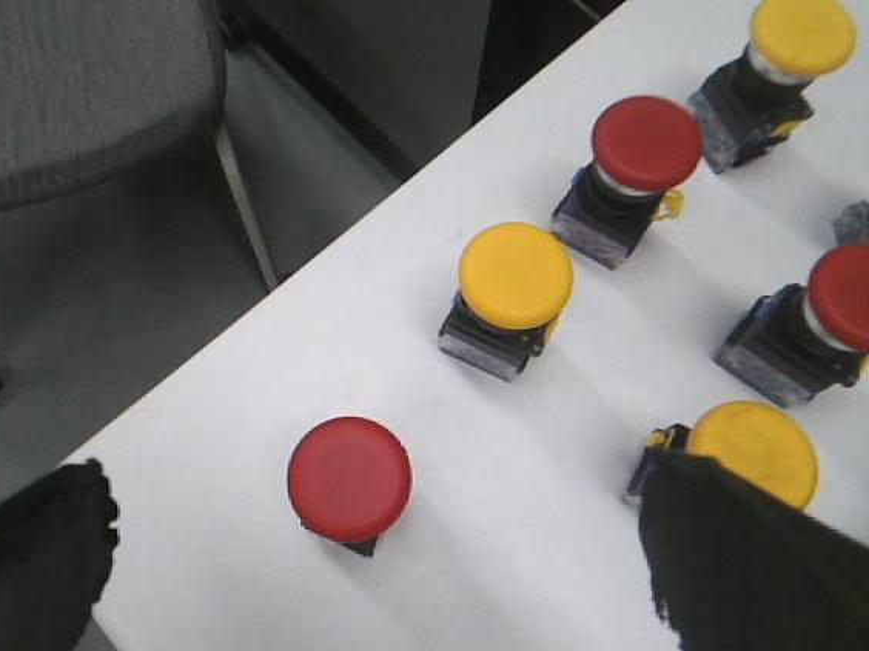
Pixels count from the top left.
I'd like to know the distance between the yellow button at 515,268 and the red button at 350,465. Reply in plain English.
Straight-line distance, the yellow button at 515,268 to the red button at 350,465: 8.4 cm.
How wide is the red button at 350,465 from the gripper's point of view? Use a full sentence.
The true width of the red button at 350,465 is 3.7 cm.
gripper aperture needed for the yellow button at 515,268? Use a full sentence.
The physical width of the yellow button at 515,268 comes out to 3.7 cm.
